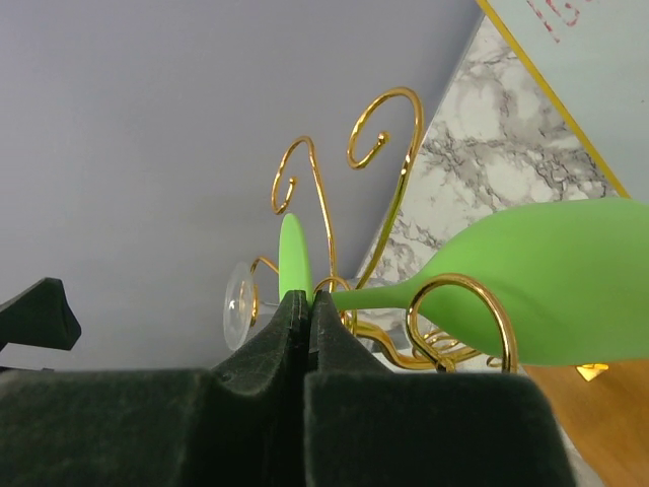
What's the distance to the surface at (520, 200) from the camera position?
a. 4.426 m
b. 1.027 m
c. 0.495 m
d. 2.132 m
c
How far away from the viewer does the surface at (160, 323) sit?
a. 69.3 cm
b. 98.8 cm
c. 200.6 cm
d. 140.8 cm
a
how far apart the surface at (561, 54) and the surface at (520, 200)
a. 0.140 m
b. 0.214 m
b
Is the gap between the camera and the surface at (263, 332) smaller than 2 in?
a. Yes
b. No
b
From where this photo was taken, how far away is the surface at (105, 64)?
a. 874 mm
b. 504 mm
b
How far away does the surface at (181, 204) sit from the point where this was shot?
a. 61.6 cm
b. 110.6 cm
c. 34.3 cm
a
